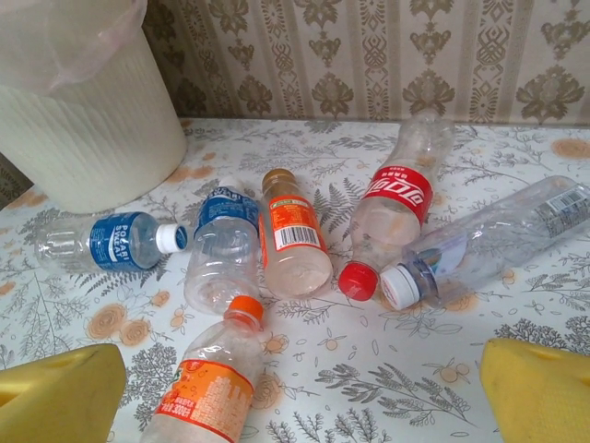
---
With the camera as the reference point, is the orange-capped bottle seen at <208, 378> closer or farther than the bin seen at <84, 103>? closer
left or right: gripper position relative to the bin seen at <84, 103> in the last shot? right
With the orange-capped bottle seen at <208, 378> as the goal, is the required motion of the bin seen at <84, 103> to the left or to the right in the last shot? right
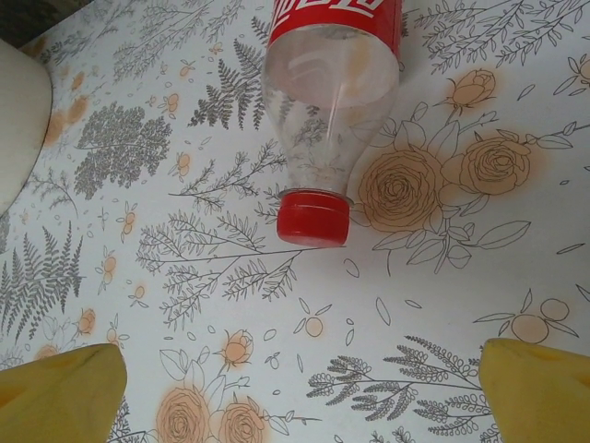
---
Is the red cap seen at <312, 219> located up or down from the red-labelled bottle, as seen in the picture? down
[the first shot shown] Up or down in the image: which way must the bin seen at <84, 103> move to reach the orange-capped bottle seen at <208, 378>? down
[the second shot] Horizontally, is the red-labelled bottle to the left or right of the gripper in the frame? right
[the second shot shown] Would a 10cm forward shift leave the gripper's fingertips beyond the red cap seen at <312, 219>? yes
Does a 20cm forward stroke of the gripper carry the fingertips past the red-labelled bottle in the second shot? yes
